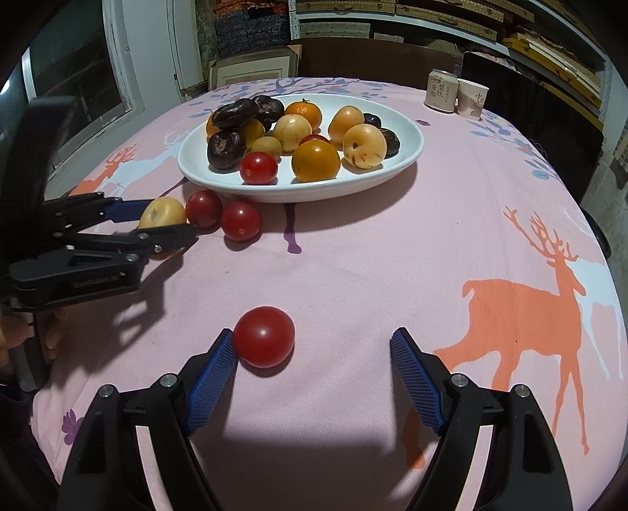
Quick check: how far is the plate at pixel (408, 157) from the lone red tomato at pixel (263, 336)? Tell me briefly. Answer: Close to 176 millimetres.
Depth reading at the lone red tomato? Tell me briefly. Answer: Roughly 103 millimetres from the viewpoint.
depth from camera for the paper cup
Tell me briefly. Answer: Close to 320 millimetres.
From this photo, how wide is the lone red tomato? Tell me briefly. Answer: I'd say 30 millimetres.
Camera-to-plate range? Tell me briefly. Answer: Around 178 millimetres.
